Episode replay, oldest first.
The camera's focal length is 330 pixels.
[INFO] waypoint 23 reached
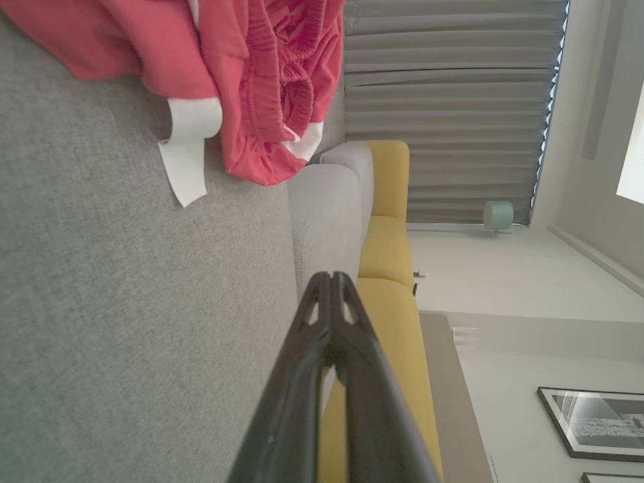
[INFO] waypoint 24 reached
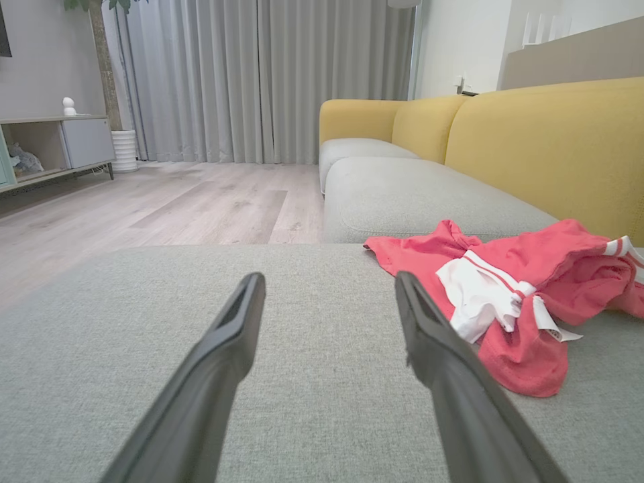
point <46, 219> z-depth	1756mm
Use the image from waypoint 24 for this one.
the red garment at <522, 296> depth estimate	246mm
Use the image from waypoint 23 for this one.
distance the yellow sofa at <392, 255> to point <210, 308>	1912mm
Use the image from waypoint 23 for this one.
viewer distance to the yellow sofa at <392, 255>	2042mm
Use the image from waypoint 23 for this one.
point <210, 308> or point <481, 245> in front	point <210, 308>
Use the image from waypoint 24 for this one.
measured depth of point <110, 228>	1643mm
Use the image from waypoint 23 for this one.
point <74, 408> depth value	115mm
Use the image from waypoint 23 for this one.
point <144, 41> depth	111mm
